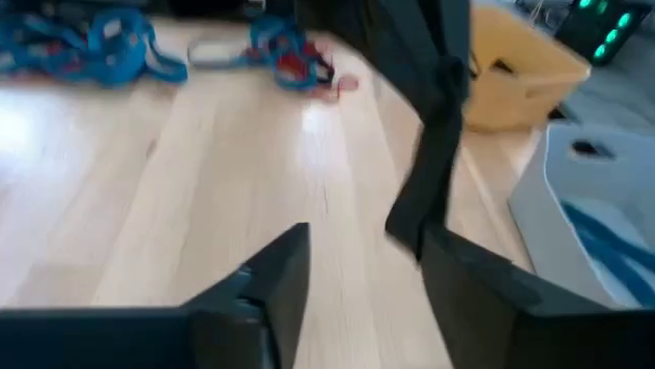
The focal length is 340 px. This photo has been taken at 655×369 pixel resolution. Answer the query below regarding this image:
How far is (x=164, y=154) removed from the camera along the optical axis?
0.317 meters

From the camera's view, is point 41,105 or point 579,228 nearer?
point 579,228

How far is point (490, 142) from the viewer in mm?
400

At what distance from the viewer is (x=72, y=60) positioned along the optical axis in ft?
1.240

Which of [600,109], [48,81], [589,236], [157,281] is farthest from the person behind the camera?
[600,109]

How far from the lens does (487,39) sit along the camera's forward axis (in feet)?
1.655

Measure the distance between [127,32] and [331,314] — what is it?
17.12 inches

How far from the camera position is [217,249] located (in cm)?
25.8

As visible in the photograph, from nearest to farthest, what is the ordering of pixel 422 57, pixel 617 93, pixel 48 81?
1. pixel 422 57
2. pixel 48 81
3. pixel 617 93

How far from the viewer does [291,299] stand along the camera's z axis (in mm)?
81

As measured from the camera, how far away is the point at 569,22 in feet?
9.222

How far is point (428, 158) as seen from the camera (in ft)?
0.382

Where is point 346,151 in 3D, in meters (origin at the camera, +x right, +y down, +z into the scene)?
(0.020, -0.034, 0.355)

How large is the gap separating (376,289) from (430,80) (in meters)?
0.180

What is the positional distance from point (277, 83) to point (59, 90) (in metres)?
0.237

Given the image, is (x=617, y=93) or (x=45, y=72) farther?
(x=617, y=93)

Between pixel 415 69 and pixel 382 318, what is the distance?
0.183 metres

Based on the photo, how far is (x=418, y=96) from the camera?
11.9cm

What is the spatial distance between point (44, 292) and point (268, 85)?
30.2 cm

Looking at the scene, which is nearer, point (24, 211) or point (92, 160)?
point (24, 211)

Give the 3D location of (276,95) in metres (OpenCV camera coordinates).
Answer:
(-0.062, -0.107, 0.407)

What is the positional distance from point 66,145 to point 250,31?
0.999ft

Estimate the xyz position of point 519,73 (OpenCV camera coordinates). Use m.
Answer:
(0.266, -0.154, 0.464)
